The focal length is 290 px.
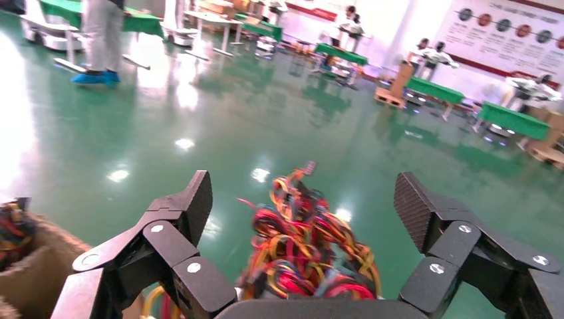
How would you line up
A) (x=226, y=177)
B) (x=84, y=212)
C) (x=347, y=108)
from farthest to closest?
(x=347, y=108) → (x=226, y=177) → (x=84, y=212)

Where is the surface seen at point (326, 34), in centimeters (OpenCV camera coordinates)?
(98.5, -298.9, 674.2)

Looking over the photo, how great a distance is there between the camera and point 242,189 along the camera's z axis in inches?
85.18

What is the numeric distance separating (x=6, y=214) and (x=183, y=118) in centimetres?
256.5

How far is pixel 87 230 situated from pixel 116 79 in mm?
2205

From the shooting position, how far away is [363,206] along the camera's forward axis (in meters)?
2.494

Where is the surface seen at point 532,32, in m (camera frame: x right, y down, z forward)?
(5.507, -2.887, 6.377)

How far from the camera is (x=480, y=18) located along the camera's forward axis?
21.229ft

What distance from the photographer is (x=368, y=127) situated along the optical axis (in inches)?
166.72

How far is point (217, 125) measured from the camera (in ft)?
9.598

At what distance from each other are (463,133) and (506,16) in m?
3.299

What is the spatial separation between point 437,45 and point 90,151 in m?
6.989

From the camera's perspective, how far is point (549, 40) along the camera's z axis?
20.809 feet

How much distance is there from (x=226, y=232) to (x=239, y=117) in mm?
1766

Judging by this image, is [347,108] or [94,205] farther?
[347,108]

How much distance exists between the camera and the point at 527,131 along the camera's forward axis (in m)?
5.439

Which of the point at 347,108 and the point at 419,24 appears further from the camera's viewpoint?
the point at 419,24

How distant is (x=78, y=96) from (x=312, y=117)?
8.606 ft

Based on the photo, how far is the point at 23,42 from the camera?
3428 mm

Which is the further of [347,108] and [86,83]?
[347,108]

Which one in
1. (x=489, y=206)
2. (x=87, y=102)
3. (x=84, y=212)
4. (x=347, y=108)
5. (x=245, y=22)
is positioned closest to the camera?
(x=84, y=212)

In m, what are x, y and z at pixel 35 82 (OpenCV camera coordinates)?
(-2.333, -0.755, 2.699)

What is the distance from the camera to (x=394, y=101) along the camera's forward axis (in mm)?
5820
